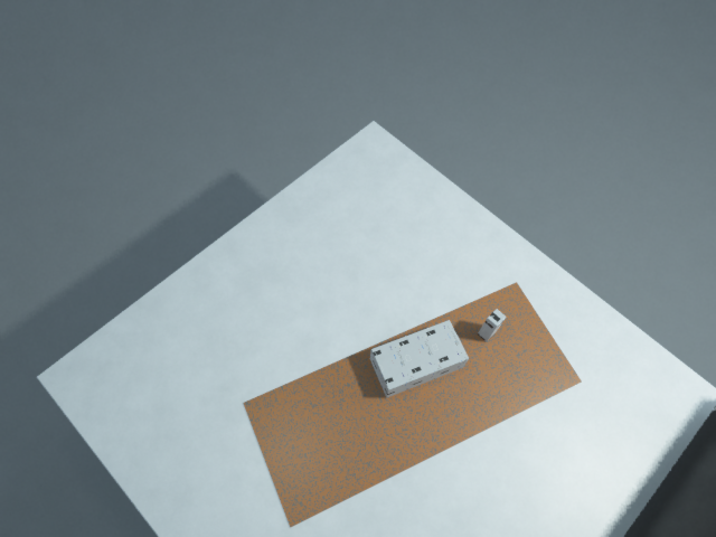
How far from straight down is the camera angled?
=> about 27 deg
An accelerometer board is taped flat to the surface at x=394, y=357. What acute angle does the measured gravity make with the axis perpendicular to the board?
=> about 0 deg
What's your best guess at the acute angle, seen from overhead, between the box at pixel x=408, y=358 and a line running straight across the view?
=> about 22 deg
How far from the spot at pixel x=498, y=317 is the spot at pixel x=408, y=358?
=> about 194 mm
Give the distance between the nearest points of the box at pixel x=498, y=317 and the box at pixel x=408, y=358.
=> about 61 mm
